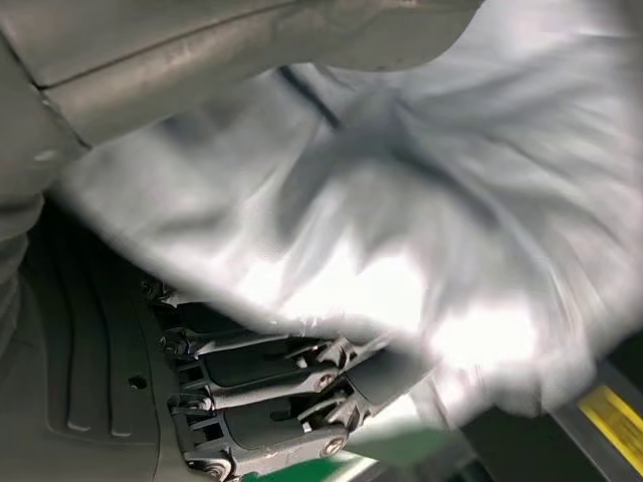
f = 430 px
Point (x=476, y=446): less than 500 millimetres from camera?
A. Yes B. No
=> A
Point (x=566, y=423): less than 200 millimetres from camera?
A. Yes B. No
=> B
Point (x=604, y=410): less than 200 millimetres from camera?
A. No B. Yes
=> A
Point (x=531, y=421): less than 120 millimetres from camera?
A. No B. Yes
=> A
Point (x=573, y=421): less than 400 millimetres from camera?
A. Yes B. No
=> A
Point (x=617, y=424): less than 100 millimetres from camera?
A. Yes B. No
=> B
